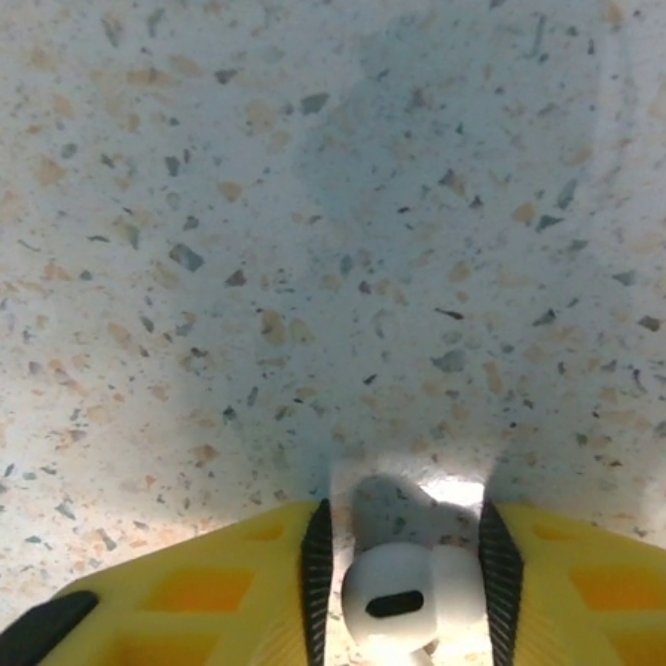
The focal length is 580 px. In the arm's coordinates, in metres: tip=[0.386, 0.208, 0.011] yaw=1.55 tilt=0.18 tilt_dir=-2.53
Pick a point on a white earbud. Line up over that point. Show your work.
White earbud: pixel (397, 595)
Spot straight below the gripper: (407, 531)
Gap right in the picture: about 0.000 m
Gap up in the picture: about -0.002 m
Picture right, in the arm's axes = (cos(yaw), sin(yaw)) = (cos(1.55), sin(1.55)) = (0.021, 1.000)
Picture up, in the arm's axes = (-sin(yaw), cos(yaw)) = (-1.000, 0.021)
Move = gap right * picture right + gap up * picture up = 0.000 * (0.021, 1.000) + (-0.002) * (-1.000, 0.021) = (0.002, 0.000) m
Target = tip + move = (0.386, 0.208) + (0.002, 0.000) = (0.388, 0.208) m
Length of the move = sqrt(0.002^2 + 0.000^2) = 0.002 m
Lined up before the move (within 0.02 m)? 0.002 < 0.02, so yes
